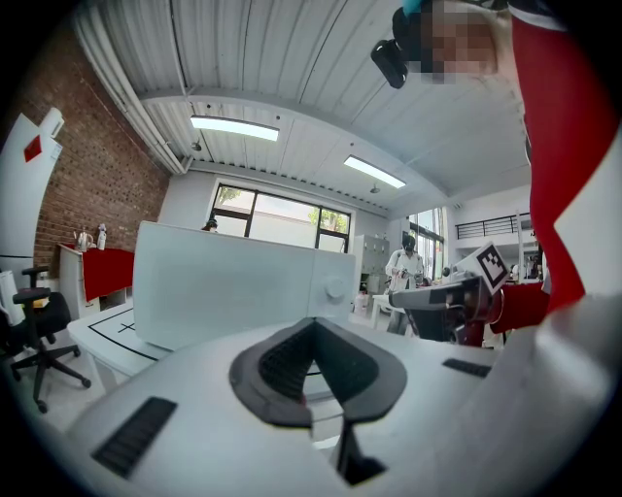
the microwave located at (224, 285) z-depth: 0.26 metres
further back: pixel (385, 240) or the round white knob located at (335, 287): Pixel (385, 240)
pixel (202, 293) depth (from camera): 0.25 metres
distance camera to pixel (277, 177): 3.09 metres
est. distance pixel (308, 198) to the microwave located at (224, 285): 3.49 metres
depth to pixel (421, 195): 3.01 metres
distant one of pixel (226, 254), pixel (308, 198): Pixel (308, 198)
